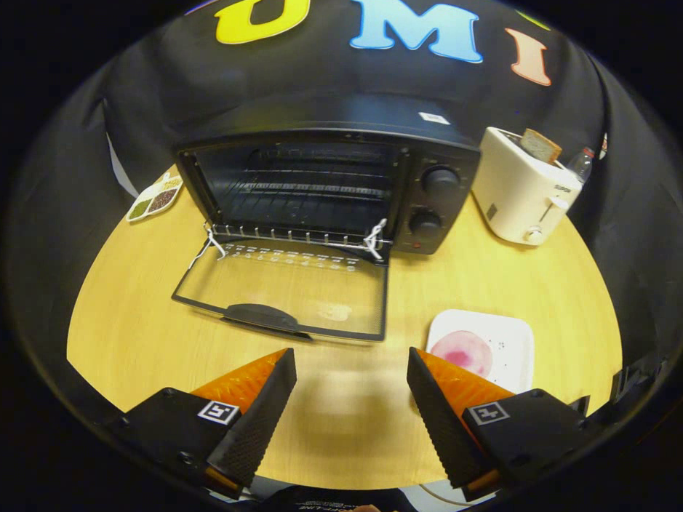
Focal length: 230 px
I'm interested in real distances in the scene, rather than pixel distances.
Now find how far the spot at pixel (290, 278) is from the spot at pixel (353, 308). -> around 0.092 m
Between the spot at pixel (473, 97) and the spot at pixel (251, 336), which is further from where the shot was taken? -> the spot at pixel (473, 97)
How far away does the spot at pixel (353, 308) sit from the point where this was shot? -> around 0.265 m
